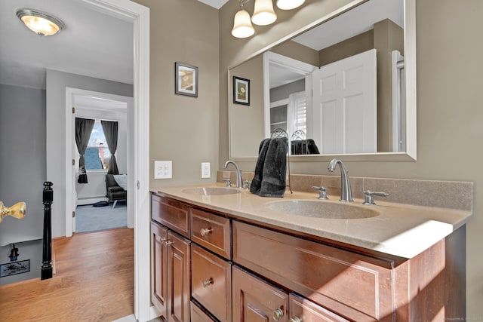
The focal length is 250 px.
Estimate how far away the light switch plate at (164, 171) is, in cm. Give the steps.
Opposite edges: (163, 160), (163, 179)
True size ≈ 13.6 cm
Apparent size = 179 - 160 = 19 px
Depth = focal length * true size / apparent size = 250 * 13.6 / 19 = 178.9 cm
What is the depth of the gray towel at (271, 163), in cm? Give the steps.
Opposite edges: (279, 137), (265, 197)
True size ≈ 32.2 cm
Apparent size = sqrt((279 - 265)^2 + (197 - 137)^2) = 62 px
Depth = focal length * true size / apparent size = 250 * 32.2 / 62 = 129.8 cm
